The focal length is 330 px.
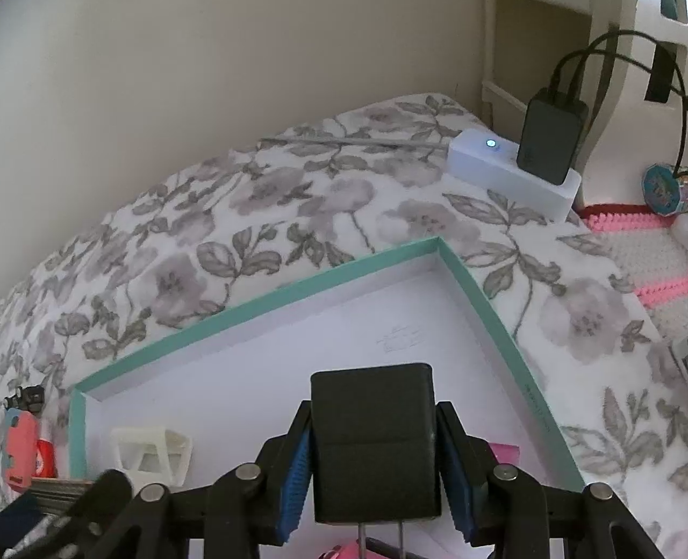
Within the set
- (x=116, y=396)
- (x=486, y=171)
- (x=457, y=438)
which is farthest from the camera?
(x=486, y=171)

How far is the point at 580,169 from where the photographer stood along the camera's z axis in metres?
0.224

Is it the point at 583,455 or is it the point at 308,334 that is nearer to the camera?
the point at 583,455

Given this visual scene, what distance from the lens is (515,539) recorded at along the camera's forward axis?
0.142 feet

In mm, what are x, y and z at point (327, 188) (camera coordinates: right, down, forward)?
(-16, -82, 289)

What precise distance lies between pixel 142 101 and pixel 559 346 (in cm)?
51.5

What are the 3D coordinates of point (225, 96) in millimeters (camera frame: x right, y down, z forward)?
(-158, -244, 369)

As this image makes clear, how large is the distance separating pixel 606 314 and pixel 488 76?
15.81 inches

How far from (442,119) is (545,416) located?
33.6cm

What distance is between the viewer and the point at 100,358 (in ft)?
0.751

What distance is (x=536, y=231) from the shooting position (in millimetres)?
224

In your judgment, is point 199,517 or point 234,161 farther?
point 234,161

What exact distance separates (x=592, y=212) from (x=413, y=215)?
168 mm

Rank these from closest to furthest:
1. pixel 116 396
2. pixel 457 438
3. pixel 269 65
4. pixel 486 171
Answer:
pixel 457 438 < pixel 116 396 < pixel 486 171 < pixel 269 65

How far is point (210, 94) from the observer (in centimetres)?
36.1

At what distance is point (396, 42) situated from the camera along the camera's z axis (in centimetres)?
36.5

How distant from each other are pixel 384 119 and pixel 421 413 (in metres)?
0.354

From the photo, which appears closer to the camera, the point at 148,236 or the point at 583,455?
the point at 583,455

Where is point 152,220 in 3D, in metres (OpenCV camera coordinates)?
(-0.219, -0.074, 0.331)

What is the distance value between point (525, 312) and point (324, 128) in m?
0.302

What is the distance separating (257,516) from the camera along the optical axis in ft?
0.195

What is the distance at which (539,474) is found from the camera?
0.411ft

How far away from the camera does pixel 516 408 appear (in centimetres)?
14.9
